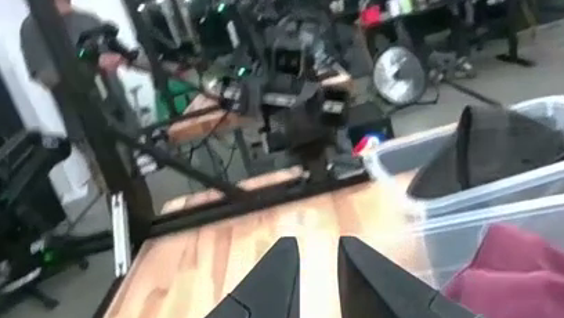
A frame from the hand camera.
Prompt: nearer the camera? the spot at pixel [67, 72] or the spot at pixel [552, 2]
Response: The spot at pixel [67, 72].

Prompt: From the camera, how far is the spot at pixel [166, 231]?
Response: 34.1 inches.

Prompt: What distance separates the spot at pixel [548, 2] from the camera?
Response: 183.5 inches.

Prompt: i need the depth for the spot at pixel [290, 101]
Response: 26.0 inches.

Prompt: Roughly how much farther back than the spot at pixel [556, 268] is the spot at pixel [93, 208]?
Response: 136.9 inches.

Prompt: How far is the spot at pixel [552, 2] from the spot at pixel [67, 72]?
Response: 205.5 inches.

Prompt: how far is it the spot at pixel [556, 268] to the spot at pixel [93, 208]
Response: 154.7 inches.

